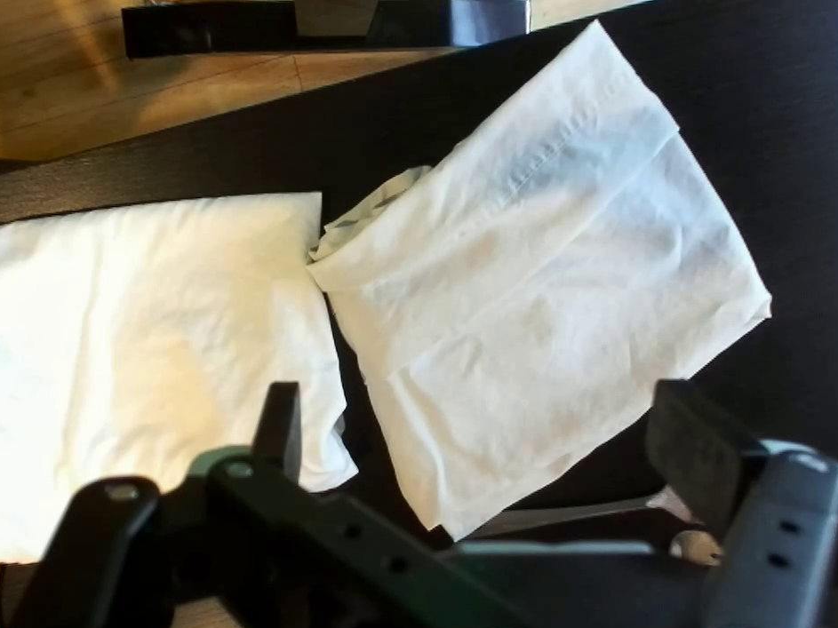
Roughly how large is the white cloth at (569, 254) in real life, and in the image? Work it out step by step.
True size ~ 25.9 cm
Endpoints: (373, 405), (694, 160)
Size in pixels = sqrt((694 - 373)**2 + (405 - 160)**2) = 404 px
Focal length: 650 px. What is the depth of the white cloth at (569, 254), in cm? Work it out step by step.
Depth = focal length * true size / size in pixels = 650 * 25.9 / 404 = 41.7 cm
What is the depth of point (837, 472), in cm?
11.4
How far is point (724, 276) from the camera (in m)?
0.431
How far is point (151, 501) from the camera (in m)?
0.106
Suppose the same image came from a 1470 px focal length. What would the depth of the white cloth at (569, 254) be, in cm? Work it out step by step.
Depth = focal length * true size / size in pixels = 1470 * 25.9 / 404 = 94.2 cm
